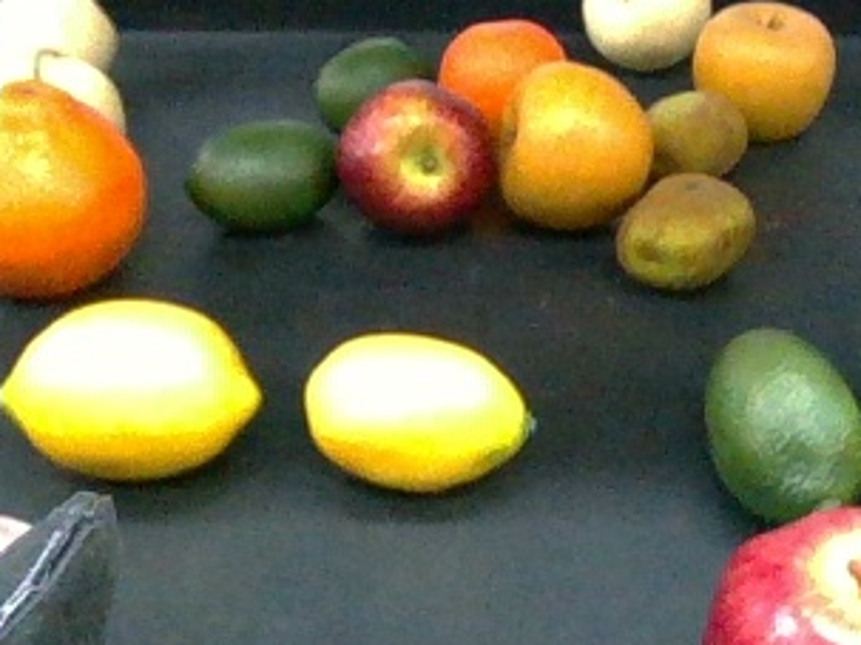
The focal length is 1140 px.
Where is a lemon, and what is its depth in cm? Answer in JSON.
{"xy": [134, 387], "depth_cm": 42.2}
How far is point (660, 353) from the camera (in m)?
0.533
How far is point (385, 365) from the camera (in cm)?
43.9
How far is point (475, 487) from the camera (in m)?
0.450
